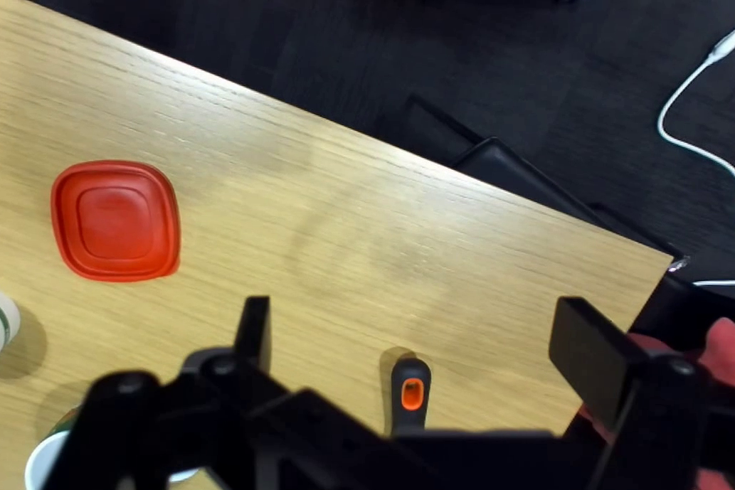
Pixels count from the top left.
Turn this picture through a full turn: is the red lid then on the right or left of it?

left

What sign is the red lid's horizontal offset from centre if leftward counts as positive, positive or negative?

positive

